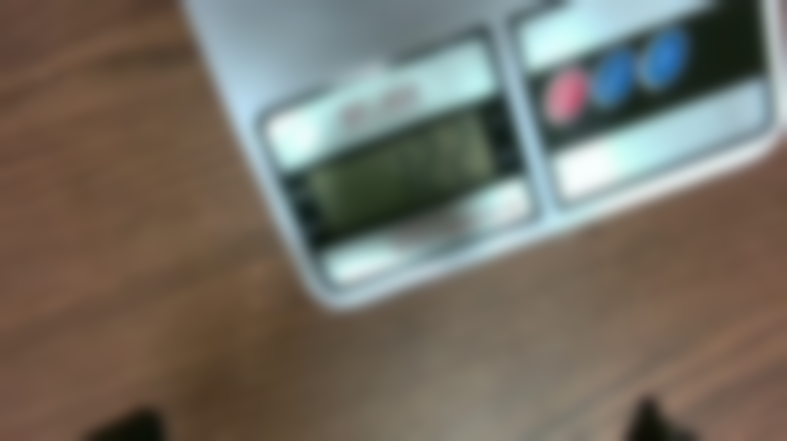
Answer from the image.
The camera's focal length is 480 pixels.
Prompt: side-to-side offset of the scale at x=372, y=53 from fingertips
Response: Estimate: 0.8 cm left.

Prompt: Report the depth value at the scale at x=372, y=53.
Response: 12.8 cm from the camera.

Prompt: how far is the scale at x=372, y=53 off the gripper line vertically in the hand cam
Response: Move 6.7 cm up.

